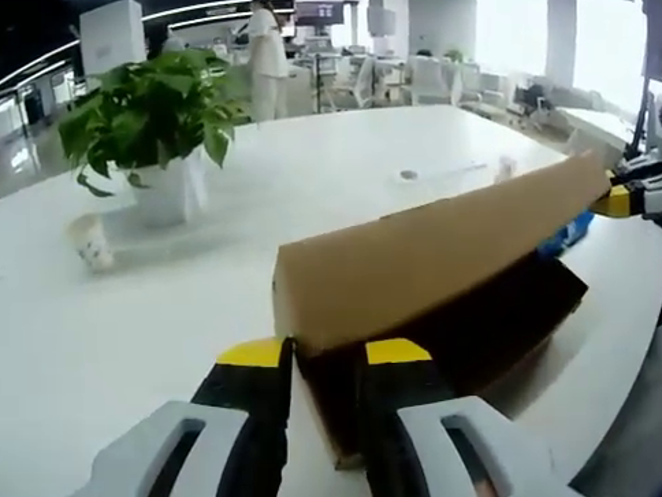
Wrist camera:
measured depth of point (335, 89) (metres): 2.92
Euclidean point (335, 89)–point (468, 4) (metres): 4.28
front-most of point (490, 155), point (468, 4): point (490, 155)
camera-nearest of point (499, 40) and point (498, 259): point (498, 259)
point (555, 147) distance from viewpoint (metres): 2.95
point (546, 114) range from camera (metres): 3.33
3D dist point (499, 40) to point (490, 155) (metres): 5.43
